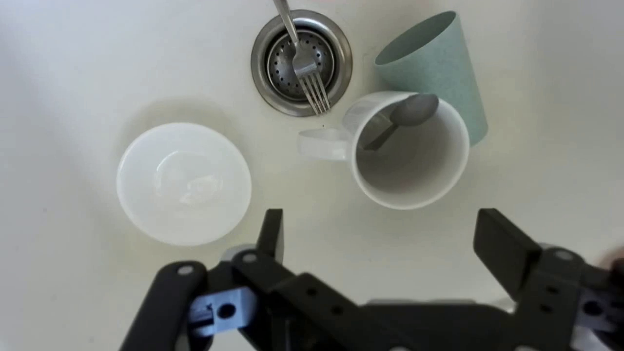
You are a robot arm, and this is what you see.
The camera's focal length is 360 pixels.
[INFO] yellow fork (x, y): Not in this picture
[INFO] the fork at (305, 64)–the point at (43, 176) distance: 29cm
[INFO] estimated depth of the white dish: 41cm
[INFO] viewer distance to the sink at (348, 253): 48cm
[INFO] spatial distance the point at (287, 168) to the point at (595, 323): 36cm
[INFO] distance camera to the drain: 42cm
